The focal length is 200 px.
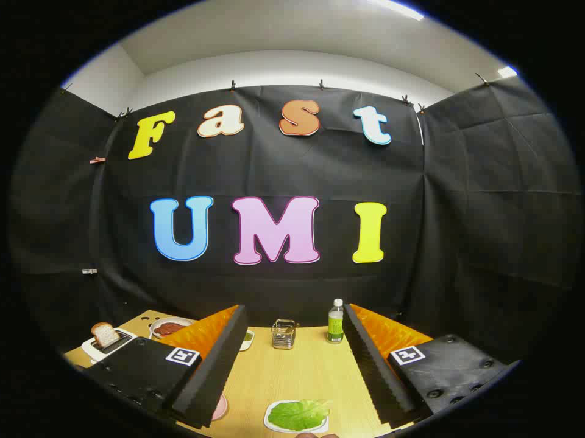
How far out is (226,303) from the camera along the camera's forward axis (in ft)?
2.582

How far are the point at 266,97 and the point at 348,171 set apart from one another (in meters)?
0.639

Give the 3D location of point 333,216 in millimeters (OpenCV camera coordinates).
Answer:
(179, -11, 857)

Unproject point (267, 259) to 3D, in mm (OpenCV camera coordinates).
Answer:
(-107, 194, 819)

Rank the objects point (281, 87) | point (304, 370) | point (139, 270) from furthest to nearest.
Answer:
point (281, 87) > point (139, 270) > point (304, 370)

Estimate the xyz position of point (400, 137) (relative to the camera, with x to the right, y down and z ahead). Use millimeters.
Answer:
(607, -548, 934)

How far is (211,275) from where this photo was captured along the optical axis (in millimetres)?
796

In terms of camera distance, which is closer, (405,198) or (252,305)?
(252,305)

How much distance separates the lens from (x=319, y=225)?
2.782 feet

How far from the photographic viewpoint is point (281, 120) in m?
0.880

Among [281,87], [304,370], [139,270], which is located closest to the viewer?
[304,370]

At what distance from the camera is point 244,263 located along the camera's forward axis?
81.0cm

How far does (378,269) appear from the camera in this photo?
0.863 metres

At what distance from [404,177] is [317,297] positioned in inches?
32.18

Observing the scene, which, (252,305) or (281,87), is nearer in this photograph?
(252,305)

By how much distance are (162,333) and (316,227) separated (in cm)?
86.0

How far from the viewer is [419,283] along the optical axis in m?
0.844

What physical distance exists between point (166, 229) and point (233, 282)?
423 millimetres

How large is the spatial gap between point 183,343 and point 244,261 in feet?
2.488

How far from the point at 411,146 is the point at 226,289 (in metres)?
1.294

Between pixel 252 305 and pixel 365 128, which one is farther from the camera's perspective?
pixel 365 128

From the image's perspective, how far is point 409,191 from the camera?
35.86 inches

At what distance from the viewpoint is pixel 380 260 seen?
34.19 inches
